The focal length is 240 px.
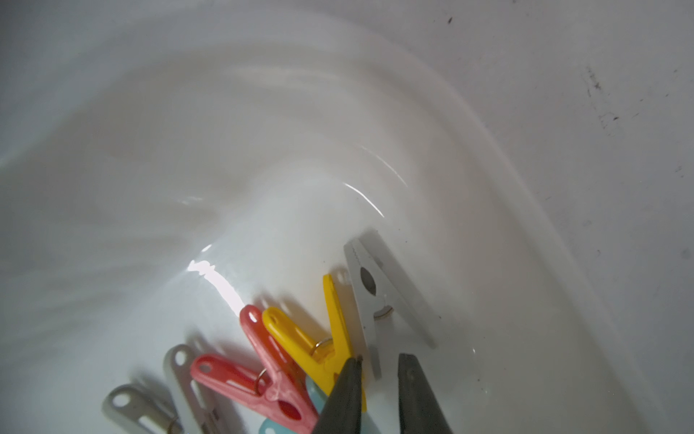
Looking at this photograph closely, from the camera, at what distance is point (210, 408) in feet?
0.349

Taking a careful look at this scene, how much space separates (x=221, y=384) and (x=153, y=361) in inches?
1.22

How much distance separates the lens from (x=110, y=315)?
10.0 centimetres

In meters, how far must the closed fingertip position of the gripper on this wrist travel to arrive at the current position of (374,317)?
0.018

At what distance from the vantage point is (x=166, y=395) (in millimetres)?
105

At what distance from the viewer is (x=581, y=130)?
12.6 cm

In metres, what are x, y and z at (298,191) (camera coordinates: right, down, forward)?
(-0.025, -0.013, 0.105)

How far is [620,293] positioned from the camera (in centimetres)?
13.4

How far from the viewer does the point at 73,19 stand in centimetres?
9.4

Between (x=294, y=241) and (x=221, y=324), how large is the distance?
0.046 m

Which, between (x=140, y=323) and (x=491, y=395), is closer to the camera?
(x=140, y=323)

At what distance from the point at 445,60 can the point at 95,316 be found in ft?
0.605

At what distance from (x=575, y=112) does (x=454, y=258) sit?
9.6cm

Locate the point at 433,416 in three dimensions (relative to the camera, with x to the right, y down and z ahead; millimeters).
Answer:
(20, 46, 61)

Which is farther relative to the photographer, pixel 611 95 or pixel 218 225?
pixel 611 95

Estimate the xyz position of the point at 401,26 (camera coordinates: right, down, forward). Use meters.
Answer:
(0.021, -0.084, 0.111)

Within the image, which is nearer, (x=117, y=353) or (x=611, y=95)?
(x=117, y=353)

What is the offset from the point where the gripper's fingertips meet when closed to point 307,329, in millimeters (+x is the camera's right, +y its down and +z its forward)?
(-25, -8, 10)

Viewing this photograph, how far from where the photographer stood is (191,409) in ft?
0.331

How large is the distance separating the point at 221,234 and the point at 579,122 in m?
0.182

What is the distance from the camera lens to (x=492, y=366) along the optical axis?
125mm

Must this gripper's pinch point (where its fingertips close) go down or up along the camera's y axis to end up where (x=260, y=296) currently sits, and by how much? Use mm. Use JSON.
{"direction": "up", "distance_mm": 21}

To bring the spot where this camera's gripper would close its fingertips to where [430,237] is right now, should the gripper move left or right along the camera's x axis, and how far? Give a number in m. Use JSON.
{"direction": "right", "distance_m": 0.031}

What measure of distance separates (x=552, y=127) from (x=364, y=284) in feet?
0.397

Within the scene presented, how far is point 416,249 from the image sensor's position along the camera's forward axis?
0.116m
